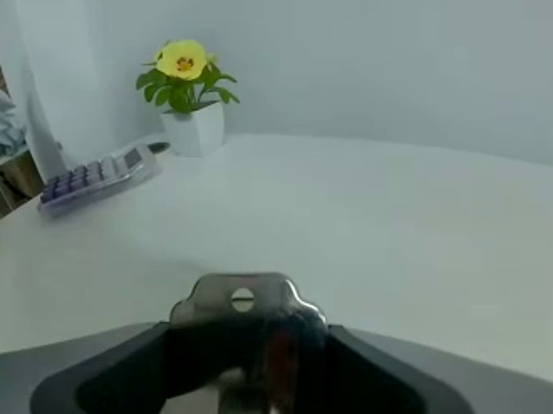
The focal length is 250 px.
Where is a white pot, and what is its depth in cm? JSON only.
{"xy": [195, 134], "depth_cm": 32.4}
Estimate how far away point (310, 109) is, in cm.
45.6
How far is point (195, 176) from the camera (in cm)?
29.7
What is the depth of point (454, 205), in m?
0.207
